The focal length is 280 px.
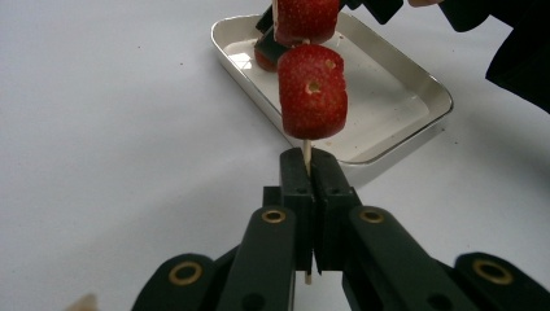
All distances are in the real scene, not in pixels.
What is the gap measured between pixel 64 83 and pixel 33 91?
0.049 ft

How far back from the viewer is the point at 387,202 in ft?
0.538

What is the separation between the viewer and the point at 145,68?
18.5 centimetres

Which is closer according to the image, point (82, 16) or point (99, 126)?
point (99, 126)

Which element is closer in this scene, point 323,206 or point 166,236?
point 323,206

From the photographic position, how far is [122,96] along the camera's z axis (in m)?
0.166

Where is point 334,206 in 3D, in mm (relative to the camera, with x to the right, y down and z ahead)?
(16, 14, 75)

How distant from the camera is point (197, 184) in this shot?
0.143m

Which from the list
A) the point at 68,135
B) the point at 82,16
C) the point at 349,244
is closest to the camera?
the point at 349,244

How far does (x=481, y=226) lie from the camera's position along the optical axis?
0.557ft

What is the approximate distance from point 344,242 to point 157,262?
82 mm

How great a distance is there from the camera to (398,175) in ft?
0.588

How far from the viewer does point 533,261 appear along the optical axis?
0.534 feet

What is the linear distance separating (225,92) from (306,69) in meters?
0.118

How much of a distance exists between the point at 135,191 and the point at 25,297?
5.2 centimetres

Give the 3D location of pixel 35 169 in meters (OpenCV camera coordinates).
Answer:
(-0.110, 0.006, 0.129)

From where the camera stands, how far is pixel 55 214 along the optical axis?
119mm

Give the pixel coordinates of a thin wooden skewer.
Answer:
(306,150)
